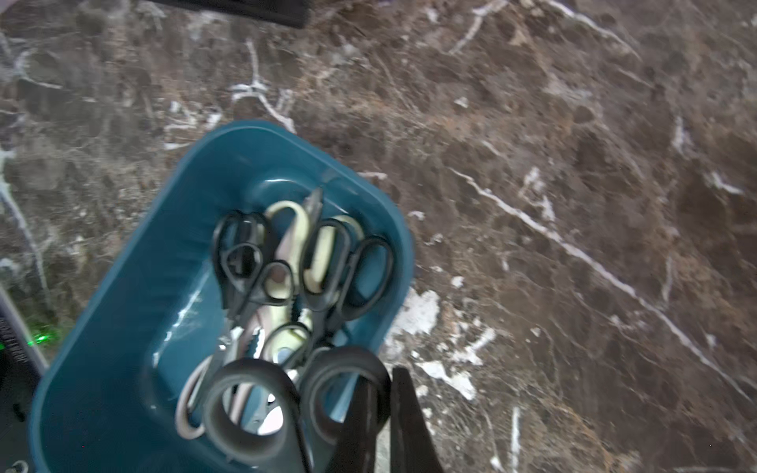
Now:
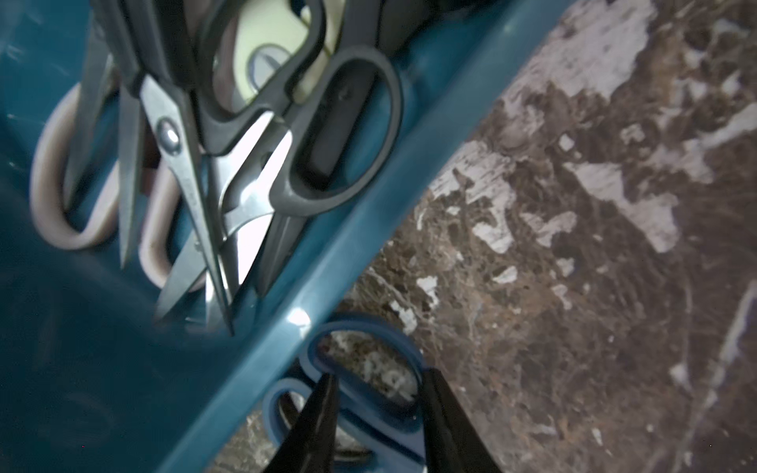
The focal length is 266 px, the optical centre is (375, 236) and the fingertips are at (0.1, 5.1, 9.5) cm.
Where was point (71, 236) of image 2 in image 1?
[190, 434]
